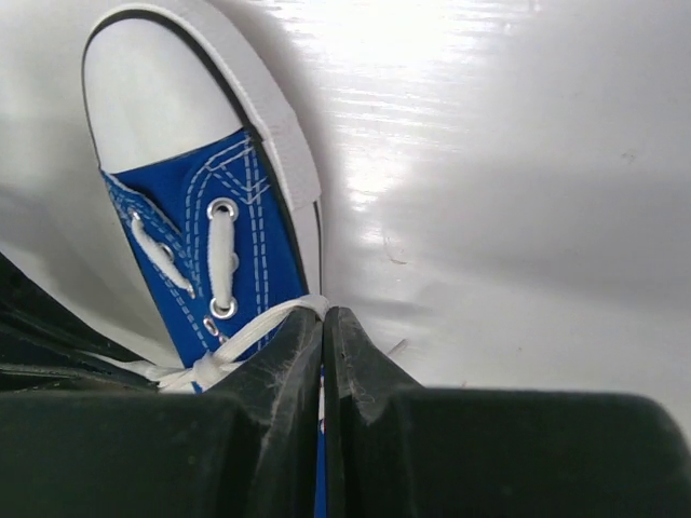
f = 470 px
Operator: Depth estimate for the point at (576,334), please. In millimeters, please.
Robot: 176
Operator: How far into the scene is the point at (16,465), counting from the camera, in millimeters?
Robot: 30
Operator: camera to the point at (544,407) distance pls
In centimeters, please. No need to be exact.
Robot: 3
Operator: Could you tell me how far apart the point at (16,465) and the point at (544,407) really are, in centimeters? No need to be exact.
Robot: 4
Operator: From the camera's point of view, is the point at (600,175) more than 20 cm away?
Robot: No
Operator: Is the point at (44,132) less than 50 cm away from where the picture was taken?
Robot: Yes
